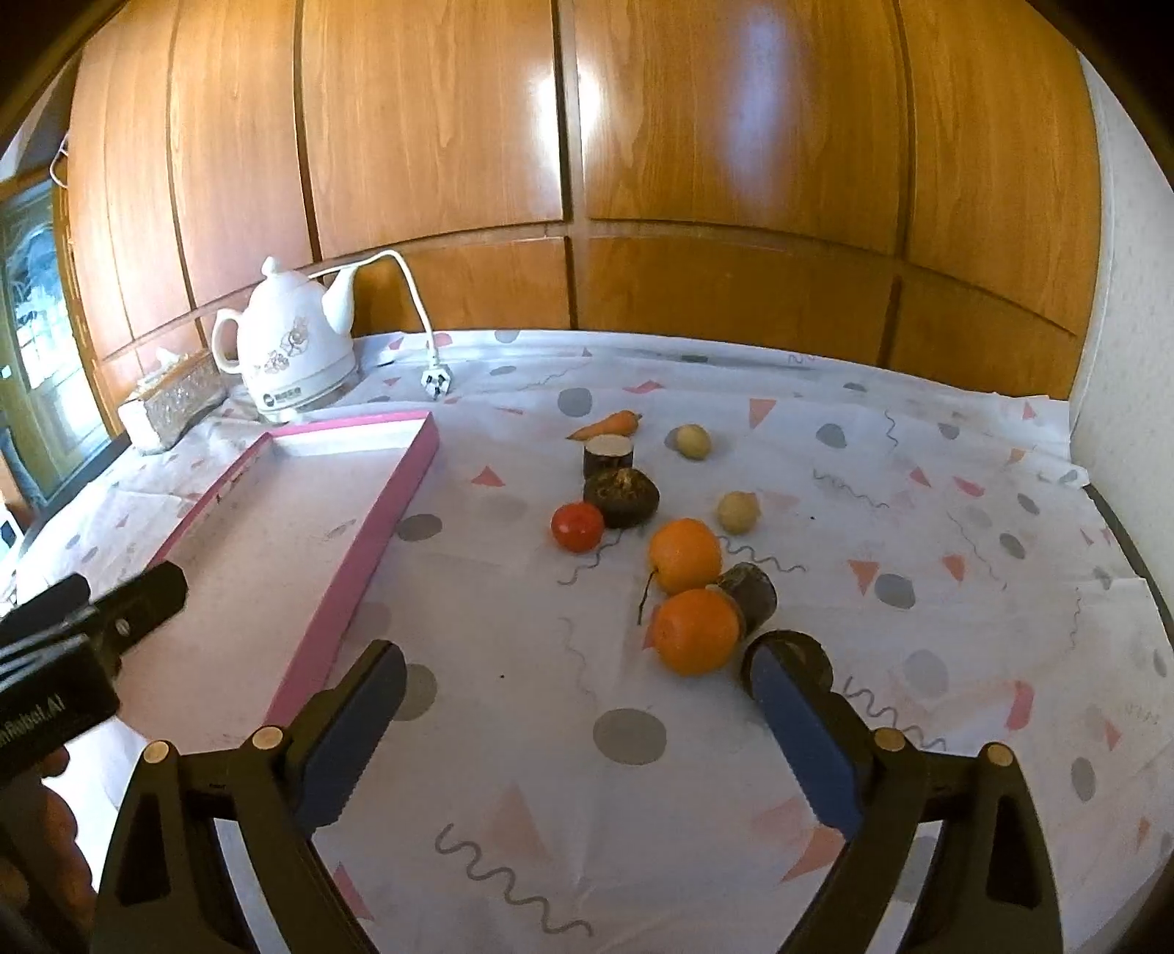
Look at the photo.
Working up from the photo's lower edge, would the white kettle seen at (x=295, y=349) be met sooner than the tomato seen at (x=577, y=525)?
No.

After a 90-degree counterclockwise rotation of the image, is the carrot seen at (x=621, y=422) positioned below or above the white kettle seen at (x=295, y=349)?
Above.

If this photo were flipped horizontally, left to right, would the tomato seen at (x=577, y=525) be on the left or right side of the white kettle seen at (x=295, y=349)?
Left.

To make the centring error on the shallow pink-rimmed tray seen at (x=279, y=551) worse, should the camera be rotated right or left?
Right.

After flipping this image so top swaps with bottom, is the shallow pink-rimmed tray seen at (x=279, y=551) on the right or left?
Left.

